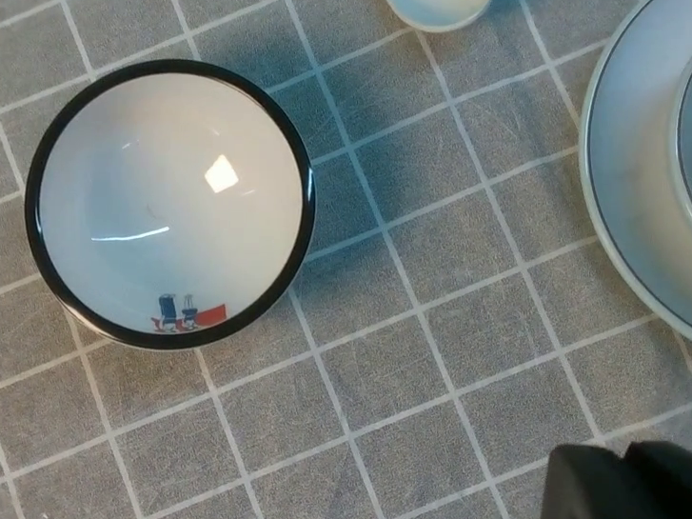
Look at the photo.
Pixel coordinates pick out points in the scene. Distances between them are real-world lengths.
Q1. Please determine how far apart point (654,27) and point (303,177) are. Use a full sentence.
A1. The segment joining point (654,27) and point (303,177) has a length of 0.167 metres.

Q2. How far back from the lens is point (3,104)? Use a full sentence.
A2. Point (3,104) lies at roughly 0.386 metres from the camera.

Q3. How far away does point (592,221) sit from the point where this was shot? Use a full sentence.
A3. Point (592,221) lies at roughly 0.381 metres from the camera.

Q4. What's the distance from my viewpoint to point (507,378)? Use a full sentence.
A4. From the viewpoint of this photo, point (507,378) is 0.371 metres away.

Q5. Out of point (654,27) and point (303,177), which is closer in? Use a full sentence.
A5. Between point (654,27) and point (303,177), the one that comes first in depth is point (303,177).

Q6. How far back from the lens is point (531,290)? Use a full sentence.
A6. Along the camera's viewing axis, point (531,290) is 0.377 metres out.

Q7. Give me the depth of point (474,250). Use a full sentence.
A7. Point (474,250) appears at a camera distance of 0.379 metres.

